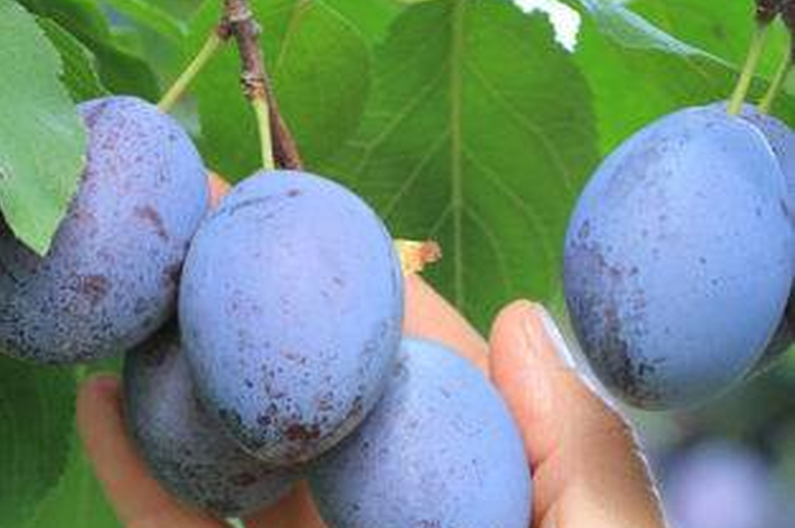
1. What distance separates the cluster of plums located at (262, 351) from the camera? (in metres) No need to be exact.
0.54 metres
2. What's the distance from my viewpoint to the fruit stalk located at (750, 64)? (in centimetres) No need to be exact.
55 centimetres
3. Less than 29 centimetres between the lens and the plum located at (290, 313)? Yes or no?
no
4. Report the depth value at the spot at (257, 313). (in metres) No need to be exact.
0.54 metres
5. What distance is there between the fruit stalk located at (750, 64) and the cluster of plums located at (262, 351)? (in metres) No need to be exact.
0.10 metres
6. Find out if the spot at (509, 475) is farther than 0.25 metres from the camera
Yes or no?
yes
